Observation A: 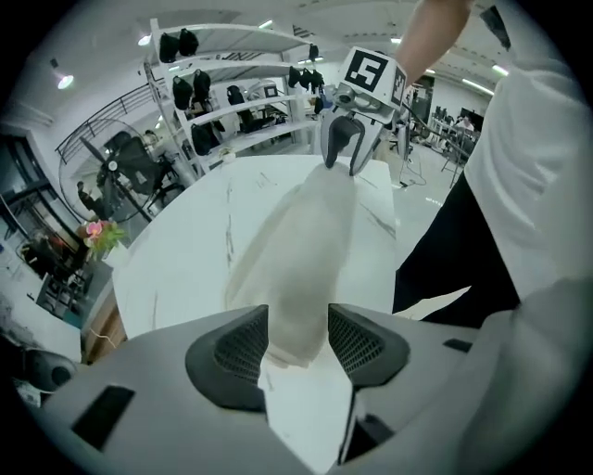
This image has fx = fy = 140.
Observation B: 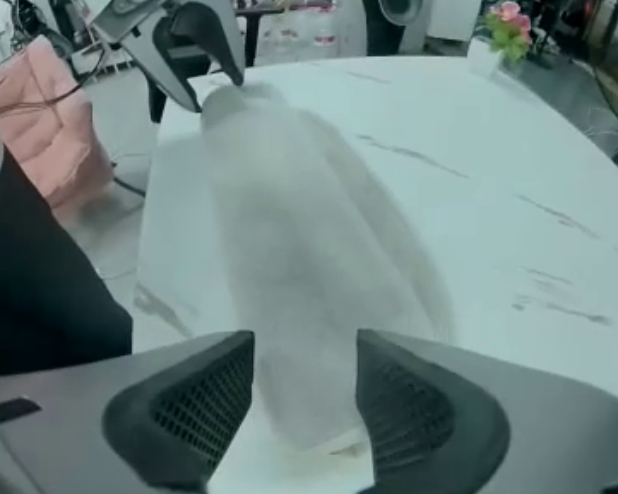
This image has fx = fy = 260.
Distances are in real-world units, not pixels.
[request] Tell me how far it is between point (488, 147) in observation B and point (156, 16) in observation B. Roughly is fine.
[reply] 16 inches
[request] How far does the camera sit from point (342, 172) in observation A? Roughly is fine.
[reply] 10 inches
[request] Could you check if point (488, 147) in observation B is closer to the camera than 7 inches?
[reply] no
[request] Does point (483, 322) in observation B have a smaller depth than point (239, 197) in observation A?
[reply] yes
